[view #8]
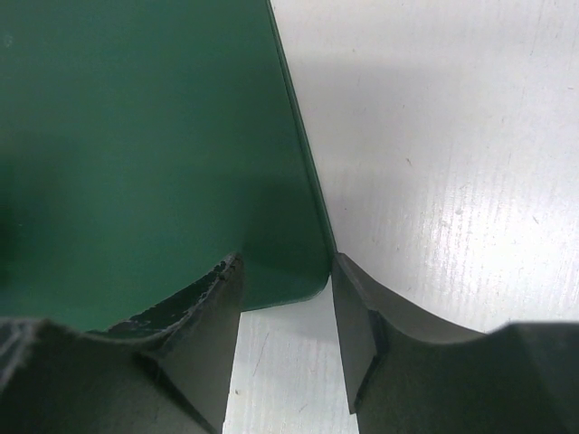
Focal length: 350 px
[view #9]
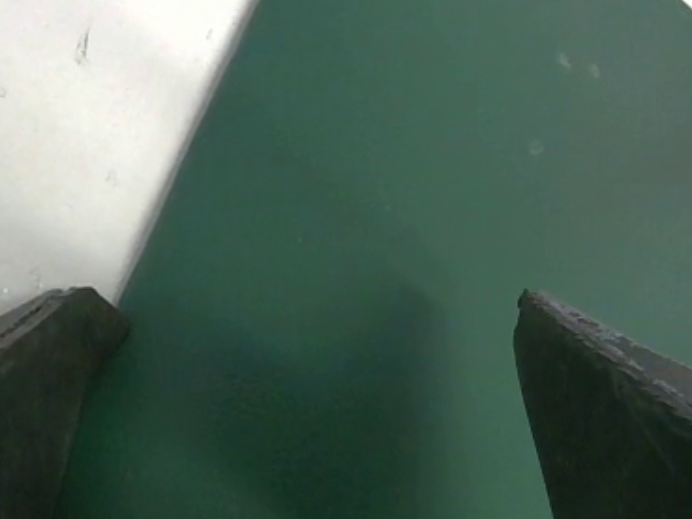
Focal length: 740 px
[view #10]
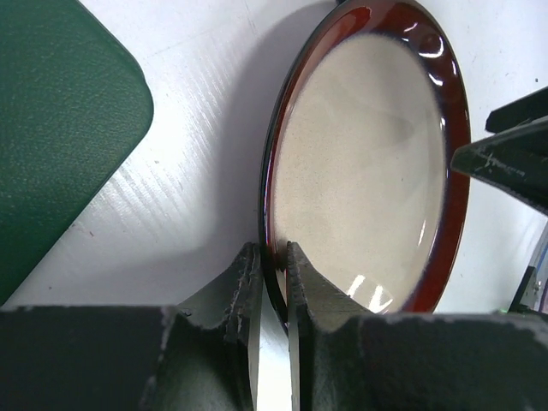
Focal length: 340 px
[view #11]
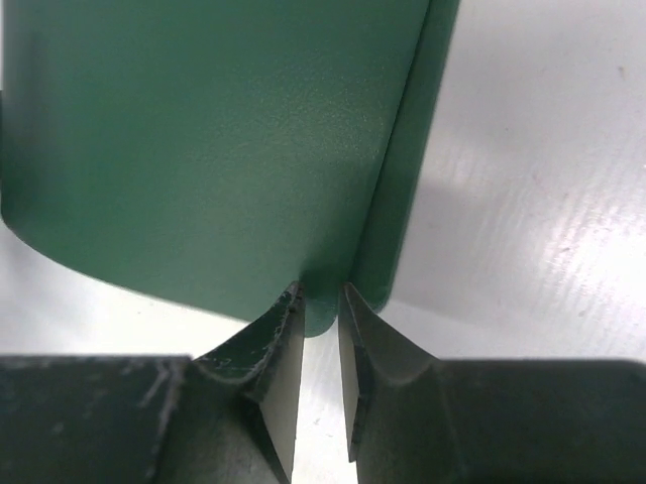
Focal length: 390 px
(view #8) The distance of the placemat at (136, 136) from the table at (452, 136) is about 14.0 centimeters.
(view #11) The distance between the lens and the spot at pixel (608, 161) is 11.3 centimeters.
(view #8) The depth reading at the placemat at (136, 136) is 16.7 centimeters.
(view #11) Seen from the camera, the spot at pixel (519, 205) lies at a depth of 12.5 centimeters.
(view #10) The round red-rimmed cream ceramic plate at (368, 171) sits 18.9 centimeters from the camera.
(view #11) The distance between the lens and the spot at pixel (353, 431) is 8.4 centimeters.
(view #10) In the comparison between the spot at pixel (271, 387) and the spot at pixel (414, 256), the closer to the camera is the spot at pixel (271, 387).
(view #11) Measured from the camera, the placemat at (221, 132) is 15.4 centimeters away.
